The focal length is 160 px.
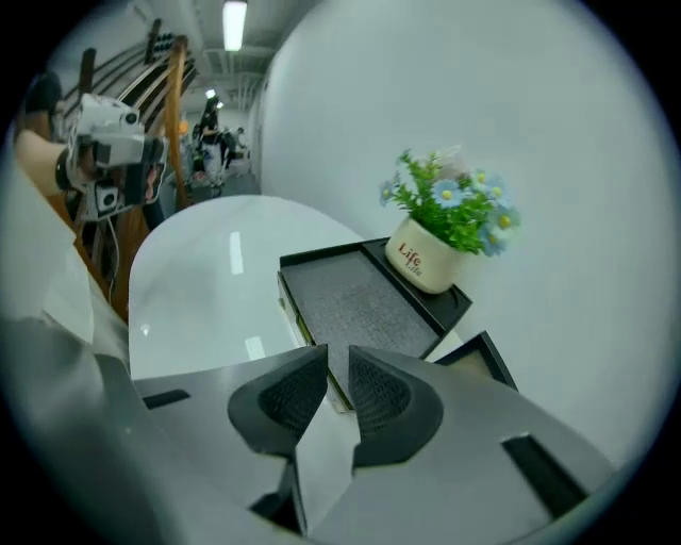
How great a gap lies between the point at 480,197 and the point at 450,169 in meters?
0.059

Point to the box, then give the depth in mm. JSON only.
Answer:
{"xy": [356, 299], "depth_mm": 210}

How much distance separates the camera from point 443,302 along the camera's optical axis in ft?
0.713

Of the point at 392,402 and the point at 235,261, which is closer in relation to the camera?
the point at 392,402

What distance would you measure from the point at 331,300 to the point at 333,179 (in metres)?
0.535

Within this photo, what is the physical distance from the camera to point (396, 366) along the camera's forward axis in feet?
0.243

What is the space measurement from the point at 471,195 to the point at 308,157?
82.8 cm

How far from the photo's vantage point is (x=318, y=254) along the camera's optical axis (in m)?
0.246

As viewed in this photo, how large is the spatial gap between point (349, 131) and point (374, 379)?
632mm

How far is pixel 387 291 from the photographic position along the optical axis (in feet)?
0.762

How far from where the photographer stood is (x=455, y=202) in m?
0.139

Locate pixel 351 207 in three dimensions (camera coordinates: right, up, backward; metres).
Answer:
(0.036, 0.206, -0.515)

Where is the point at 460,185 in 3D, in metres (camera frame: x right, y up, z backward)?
(0.130, 0.091, -0.140)

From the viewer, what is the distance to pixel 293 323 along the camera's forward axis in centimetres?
21.0

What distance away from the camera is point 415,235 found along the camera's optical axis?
0.202 metres

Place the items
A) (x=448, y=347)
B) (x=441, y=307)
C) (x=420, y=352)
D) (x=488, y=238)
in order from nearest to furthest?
(x=488, y=238)
(x=420, y=352)
(x=441, y=307)
(x=448, y=347)

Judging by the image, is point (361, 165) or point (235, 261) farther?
point (361, 165)

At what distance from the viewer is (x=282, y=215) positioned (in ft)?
1.512
